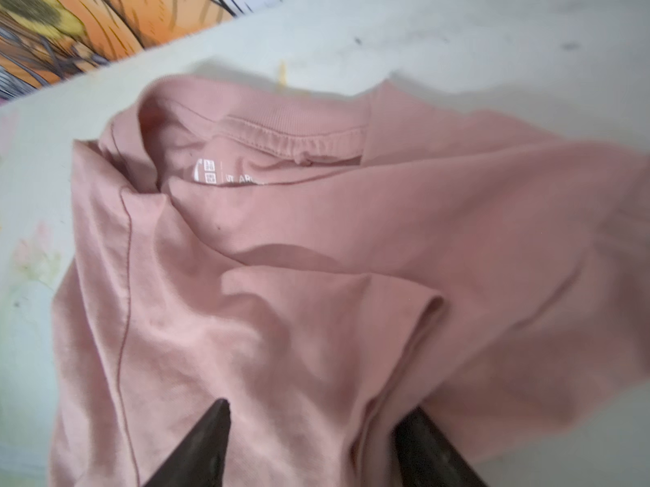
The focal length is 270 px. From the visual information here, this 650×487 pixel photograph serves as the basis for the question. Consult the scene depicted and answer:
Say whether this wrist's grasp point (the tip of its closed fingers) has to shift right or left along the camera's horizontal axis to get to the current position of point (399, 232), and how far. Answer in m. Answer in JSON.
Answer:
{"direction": "right", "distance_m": 0.033}

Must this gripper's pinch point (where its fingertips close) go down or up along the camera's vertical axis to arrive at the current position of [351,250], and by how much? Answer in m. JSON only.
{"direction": "up", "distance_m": 0.051}

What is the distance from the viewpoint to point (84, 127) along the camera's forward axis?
20.0cm

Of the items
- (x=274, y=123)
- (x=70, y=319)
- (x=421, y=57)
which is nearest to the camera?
(x=421, y=57)

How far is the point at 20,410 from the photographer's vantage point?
0.196 meters

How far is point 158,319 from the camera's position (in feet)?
0.439

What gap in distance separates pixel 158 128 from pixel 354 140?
4.89 inches

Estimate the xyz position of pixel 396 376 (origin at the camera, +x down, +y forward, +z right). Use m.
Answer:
(0.038, 0.082, 0.021)

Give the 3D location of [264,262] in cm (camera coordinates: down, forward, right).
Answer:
(0.8, 12.4, -2.8)

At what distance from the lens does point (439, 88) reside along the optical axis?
0.106 metres

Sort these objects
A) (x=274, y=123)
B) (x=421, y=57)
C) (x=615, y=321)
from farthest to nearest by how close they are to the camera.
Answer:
(x=274, y=123) > (x=421, y=57) > (x=615, y=321)

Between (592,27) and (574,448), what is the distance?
118 mm

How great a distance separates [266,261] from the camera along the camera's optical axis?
12.3 cm

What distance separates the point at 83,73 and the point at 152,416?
0.856 feet

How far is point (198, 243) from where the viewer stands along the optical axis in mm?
137

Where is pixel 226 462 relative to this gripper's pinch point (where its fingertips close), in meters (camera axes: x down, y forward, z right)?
(0.024, 0.007, -0.032)

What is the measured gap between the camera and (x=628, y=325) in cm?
7.8

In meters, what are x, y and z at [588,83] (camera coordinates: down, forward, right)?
(-0.046, 0.089, 0.080)

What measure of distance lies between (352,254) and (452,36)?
0.085 meters

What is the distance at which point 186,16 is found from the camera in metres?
0.170

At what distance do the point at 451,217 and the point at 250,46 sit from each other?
0.428 ft

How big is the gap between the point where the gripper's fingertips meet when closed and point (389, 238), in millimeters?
64

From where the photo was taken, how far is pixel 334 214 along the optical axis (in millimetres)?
114

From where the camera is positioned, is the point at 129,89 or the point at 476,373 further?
the point at 129,89

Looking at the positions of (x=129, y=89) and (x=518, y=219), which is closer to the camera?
(x=518, y=219)

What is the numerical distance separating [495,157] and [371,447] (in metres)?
0.093

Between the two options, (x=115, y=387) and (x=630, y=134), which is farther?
(x=115, y=387)
